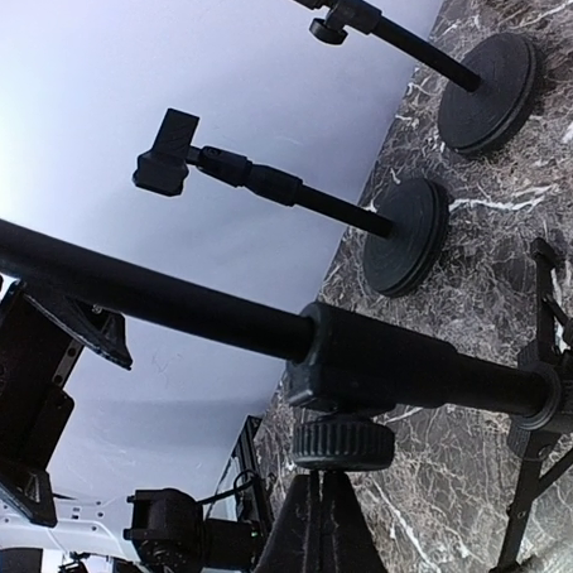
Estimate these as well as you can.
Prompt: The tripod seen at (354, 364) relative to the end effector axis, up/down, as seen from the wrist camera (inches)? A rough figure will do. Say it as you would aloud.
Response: One inch up

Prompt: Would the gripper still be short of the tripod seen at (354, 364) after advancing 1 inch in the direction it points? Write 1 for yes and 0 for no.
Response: 0

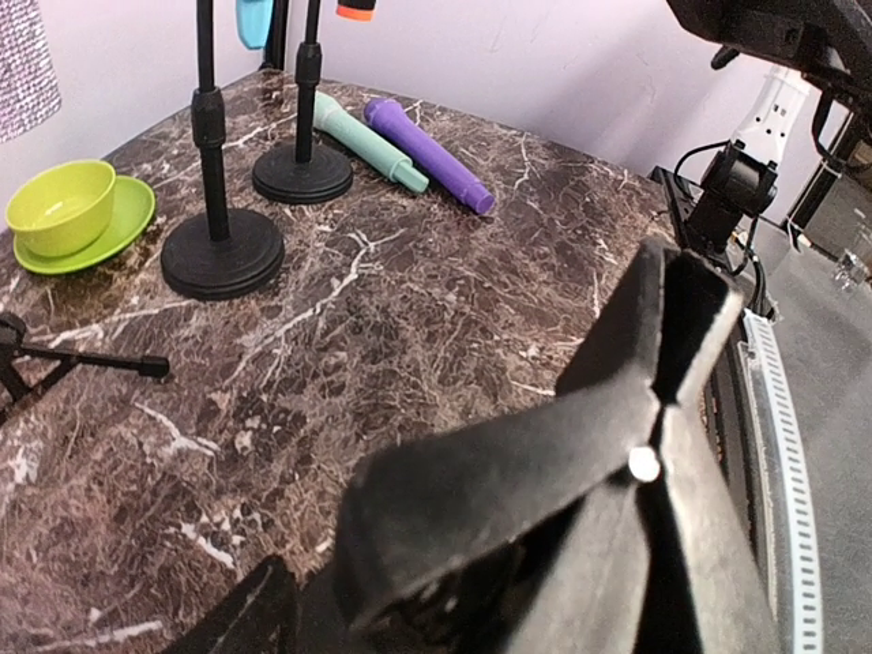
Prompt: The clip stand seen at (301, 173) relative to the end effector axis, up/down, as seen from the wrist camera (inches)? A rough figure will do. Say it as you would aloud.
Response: Two inches up

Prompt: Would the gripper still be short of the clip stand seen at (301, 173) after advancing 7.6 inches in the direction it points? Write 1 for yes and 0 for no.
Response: 1

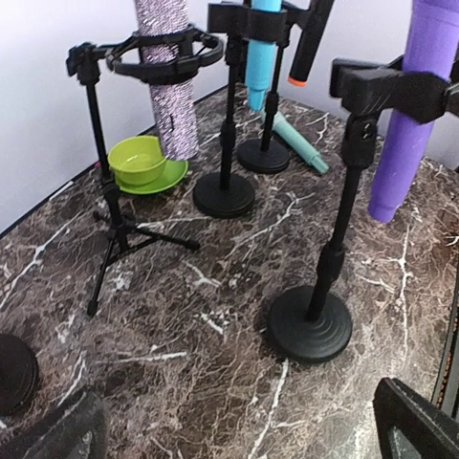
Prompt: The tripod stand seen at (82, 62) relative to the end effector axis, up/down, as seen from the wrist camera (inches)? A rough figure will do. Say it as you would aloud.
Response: Five inches up

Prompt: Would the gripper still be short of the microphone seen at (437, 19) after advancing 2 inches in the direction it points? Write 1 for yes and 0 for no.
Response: 1

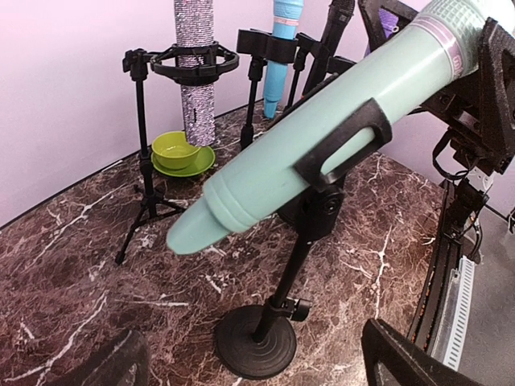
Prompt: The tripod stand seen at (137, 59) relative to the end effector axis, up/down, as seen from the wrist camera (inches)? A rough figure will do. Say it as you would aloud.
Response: Five inches up

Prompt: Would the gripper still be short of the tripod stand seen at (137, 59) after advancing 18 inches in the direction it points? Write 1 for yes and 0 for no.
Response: 0

